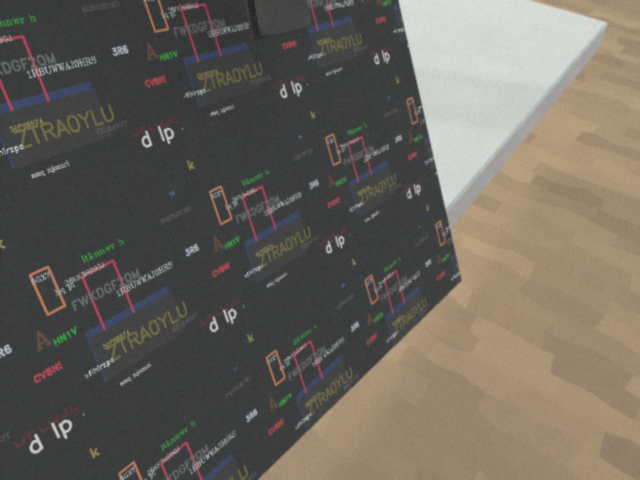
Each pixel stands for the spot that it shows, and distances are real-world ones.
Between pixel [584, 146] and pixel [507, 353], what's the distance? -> About 682 mm.
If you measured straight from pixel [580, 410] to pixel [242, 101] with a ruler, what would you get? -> About 982 mm.
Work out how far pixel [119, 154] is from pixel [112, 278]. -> About 33 mm.
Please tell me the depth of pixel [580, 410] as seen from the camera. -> About 1007 mm.
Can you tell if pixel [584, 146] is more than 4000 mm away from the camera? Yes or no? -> No.
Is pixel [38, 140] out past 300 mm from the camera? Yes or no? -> No.
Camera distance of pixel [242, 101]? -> About 198 mm.
